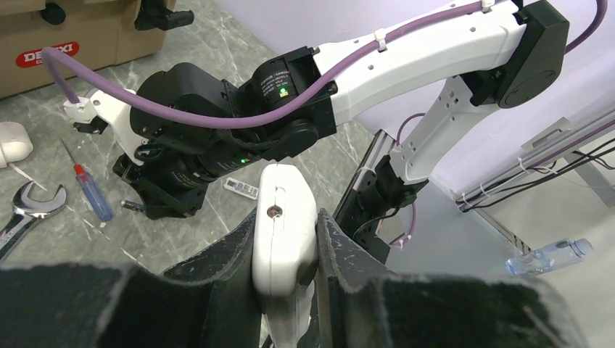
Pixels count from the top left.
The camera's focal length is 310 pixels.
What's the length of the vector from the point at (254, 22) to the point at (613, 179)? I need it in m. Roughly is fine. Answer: 0.91 m
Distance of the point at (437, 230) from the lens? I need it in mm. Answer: 734 mm
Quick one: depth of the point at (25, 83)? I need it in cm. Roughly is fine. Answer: 41 cm
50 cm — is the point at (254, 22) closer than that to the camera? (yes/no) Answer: No
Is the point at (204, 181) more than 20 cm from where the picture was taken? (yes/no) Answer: Yes
